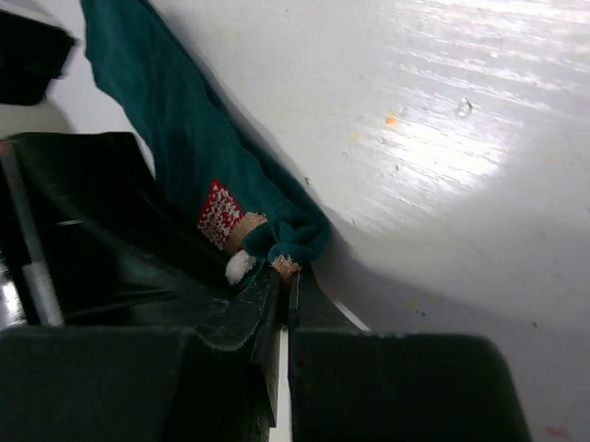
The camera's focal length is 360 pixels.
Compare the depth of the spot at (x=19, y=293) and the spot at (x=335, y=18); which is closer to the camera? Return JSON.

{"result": "spot at (x=335, y=18)"}

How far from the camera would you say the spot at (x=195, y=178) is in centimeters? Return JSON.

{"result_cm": 17.3}

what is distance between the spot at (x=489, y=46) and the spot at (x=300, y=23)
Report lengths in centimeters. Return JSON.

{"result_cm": 6.1}

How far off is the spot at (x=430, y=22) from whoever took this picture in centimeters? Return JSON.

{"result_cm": 8.4}

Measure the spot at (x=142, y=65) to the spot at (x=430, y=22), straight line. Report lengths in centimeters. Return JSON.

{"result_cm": 14.9}

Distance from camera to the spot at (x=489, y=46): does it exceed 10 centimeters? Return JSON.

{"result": false}

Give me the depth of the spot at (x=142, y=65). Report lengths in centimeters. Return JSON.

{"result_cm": 17.9}

